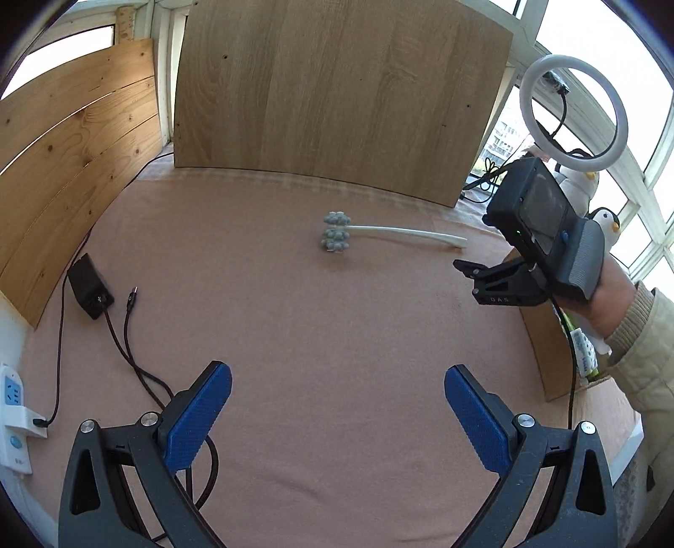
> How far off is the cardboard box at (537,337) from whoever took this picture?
29.2 centimetres
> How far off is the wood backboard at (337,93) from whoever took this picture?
32.5 centimetres
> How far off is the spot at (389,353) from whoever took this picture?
25.3 centimetres
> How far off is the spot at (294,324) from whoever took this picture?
25.2 centimetres
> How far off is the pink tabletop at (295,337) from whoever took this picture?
24.3 centimetres
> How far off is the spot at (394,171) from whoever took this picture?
42.1 centimetres
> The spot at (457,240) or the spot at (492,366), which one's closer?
the spot at (492,366)
